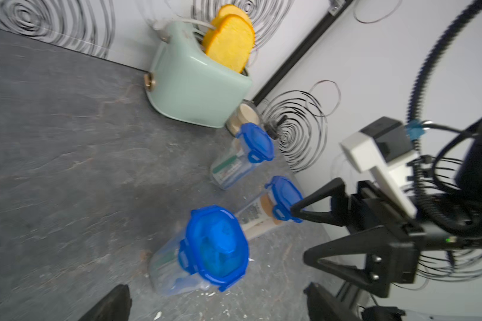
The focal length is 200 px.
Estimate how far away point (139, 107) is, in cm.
45.7
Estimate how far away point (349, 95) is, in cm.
67.3
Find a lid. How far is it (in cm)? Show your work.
Pixel: (259, 142)
Opposite edges: (245, 123), (265, 160)
Span in pixels = sqrt((265 - 245)^2 + (160 - 123)^2) = 42 px
True span: about 8.3 cm
Depth = focal length * true span / span in pixels = 200 * 8.3 / 42 = 39.5 cm
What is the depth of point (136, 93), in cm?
47.6
